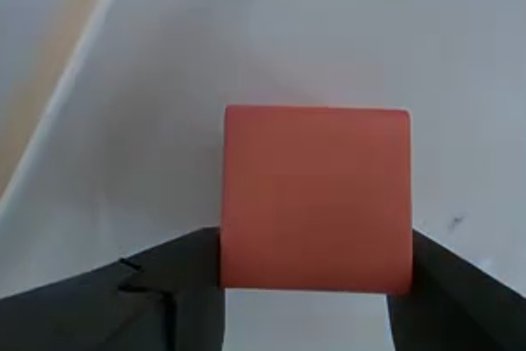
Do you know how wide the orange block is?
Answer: 2.8 cm
